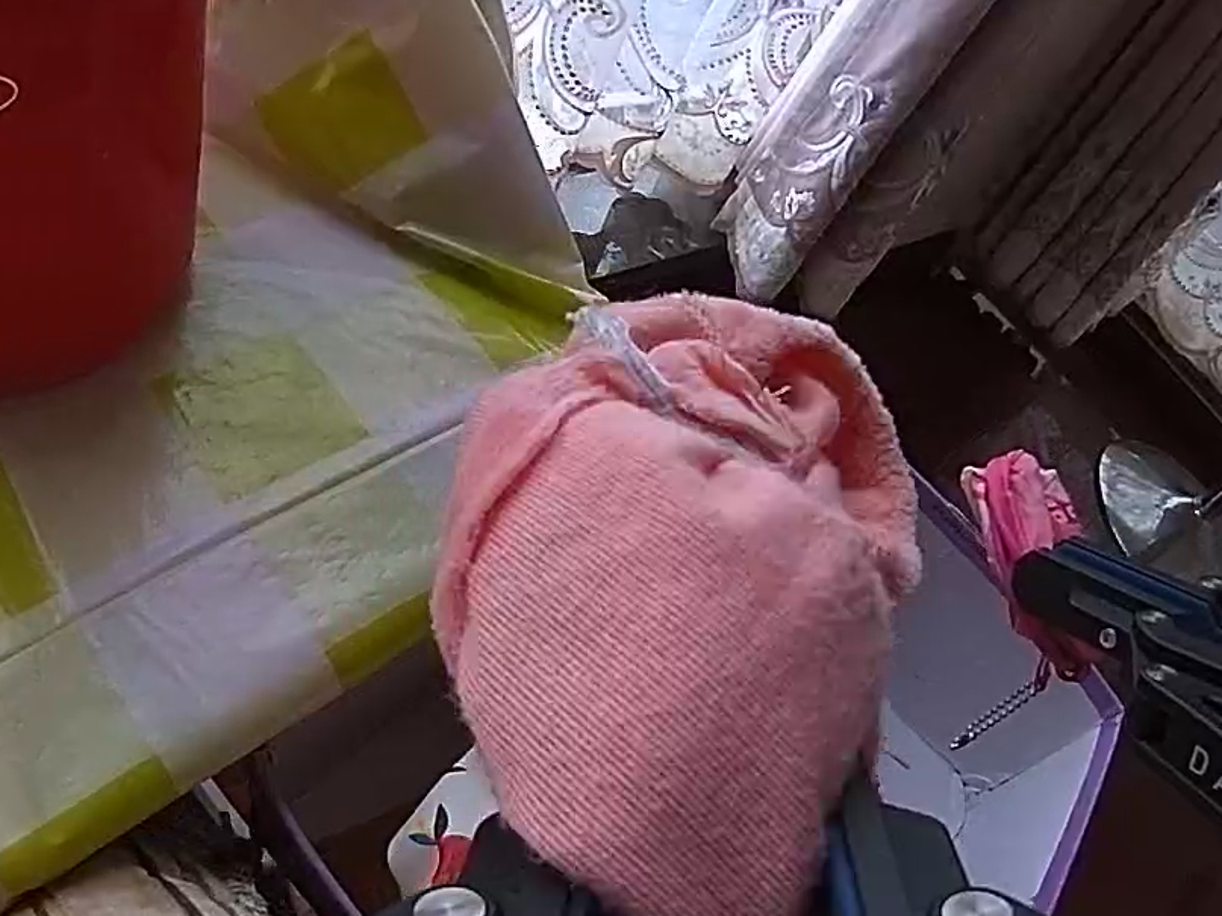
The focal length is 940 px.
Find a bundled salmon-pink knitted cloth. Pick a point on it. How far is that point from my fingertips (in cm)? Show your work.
Where the fingertips would meet: pixel (703, 730), depth ≈ 13.1 cm
Bundled salmon-pink knitted cloth: pixel (667, 638), depth ≈ 9.2 cm
Ahead = object depth − fingertip depth = 9.2 − 13.1 = -3.9 cm
Right of the fingertips ≈ -0.4 cm
Down from the fingertips ≈ -2.0 cm
Total distance = √(ahead² + right² + down²) = √((-3.9)² + (-0.4)² + (-2.0)²) = 4.4 cm
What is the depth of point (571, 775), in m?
0.089
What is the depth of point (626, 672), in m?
0.091
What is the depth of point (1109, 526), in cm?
163.5
